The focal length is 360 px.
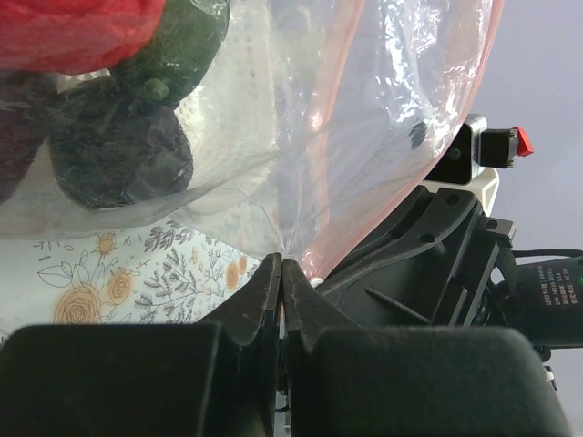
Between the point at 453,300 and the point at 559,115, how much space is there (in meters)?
0.668

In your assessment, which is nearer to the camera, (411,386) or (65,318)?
(411,386)

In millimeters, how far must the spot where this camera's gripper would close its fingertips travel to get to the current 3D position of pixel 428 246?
81

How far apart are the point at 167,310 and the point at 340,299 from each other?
241 millimetres

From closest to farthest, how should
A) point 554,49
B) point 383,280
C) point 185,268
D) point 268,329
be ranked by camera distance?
point 268,329 < point 383,280 < point 185,268 < point 554,49

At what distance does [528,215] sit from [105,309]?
74.4cm

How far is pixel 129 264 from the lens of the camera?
29.8cm

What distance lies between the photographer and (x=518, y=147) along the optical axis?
0.226 metres

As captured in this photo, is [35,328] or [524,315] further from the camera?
[524,315]

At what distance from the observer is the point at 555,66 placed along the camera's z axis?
64.2 cm

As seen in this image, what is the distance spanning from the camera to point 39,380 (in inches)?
1.19

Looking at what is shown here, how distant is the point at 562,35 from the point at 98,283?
82.9 centimetres

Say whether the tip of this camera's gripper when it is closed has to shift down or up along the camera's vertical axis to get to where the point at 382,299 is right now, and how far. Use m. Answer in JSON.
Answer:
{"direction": "down", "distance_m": 0.020}

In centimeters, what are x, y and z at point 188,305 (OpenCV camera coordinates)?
(-10.4, 9.0, 38.6)

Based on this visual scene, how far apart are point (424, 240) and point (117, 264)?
0.230 meters

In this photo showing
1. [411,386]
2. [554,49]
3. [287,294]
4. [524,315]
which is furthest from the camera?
[554,49]

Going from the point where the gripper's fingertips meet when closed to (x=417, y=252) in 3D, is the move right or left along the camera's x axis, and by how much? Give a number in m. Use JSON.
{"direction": "right", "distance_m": 0.068}

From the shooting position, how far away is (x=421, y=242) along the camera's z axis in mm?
182

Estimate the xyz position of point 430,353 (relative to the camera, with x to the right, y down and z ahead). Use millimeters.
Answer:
(13, 12, 32)

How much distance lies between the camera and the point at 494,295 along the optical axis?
23.9 cm

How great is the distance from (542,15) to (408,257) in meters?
0.720

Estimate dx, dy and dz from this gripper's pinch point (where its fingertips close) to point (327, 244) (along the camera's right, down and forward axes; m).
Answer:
(0.021, -0.008, 0.015)

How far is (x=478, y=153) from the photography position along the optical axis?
22.5 cm

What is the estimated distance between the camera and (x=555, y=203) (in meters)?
0.669

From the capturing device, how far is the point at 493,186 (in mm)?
230

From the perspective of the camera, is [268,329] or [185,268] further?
[185,268]

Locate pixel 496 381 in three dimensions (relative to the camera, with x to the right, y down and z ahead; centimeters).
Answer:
(1.8, 1.4, 3.0)
